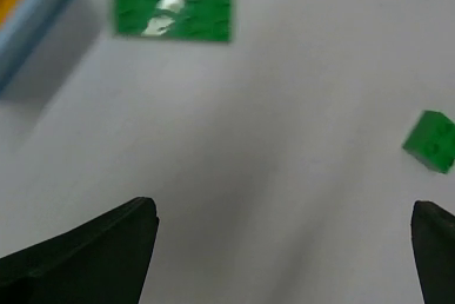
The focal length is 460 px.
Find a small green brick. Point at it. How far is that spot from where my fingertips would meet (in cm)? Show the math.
Where the fingertips would meet: at (281, 211), depth ~ 14.9 cm
Small green brick: at (435, 140), depth ~ 30.9 cm
Forward = object depth - fingertip depth = 30.9 - 14.9 = 16.0 cm
Right of the fingertips ~ 9.8 cm
Down from the fingertips ~ -2.9 cm
Distance = sqrt(forward**2 + right**2 + down**2) = sqrt(16.0**2 + 9.8**2 + (-2.9)**2) = 19.0 cm
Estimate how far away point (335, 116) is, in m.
0.30
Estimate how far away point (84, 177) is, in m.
0.25
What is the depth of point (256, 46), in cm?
27.2
